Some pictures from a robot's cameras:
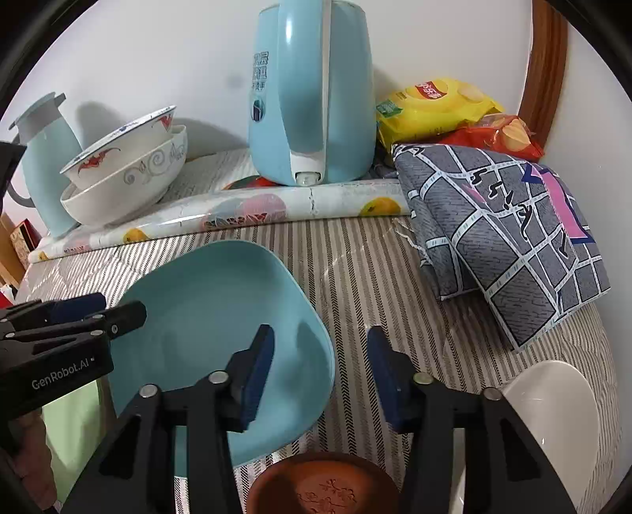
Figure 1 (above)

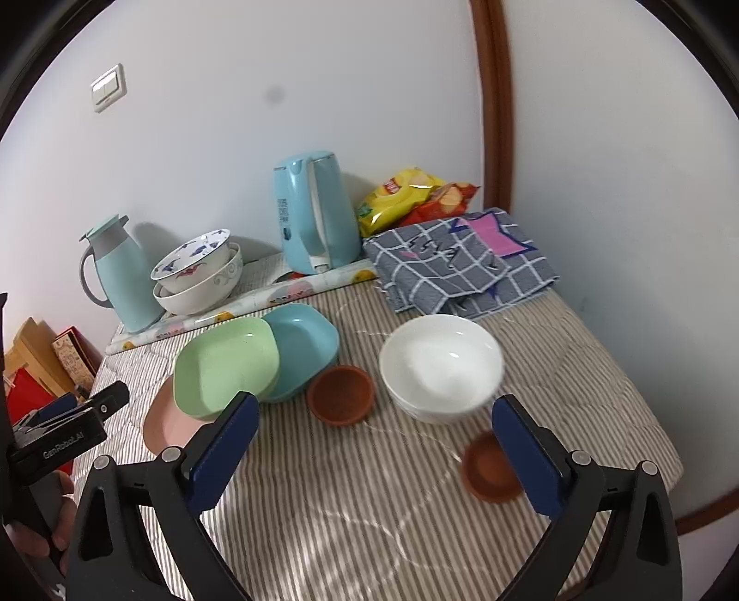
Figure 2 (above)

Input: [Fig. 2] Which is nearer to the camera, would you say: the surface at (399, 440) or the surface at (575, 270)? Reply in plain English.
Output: Of the surface at (399, 440) and the surface at (575, 270), the camera is closer to the surface at (399, 440).
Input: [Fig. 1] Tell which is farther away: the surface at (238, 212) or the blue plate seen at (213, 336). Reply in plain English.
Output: Of the surface at (238, 212) and the blue plate seen at (213, 336), the one with the larger depth is the surface at (238, 212).
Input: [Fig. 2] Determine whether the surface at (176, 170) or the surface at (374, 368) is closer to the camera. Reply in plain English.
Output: Comparing the surface at (176, 170) with the surface at (374, 368), the nearer to the camera is the surface at (374, 368).
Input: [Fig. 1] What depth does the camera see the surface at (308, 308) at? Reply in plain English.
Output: The distance from the camera to the surface at (308, 308) comes out to 13.2cm.
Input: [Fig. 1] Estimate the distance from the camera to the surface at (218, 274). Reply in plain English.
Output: Looking through the camera, the surface at (218, 274) is about 16.6cm away.
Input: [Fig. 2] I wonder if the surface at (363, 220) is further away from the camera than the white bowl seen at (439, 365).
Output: yes
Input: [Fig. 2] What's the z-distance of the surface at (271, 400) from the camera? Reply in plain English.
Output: Looking through the camera, the surface at (271, 400) is about 29.8cm away.
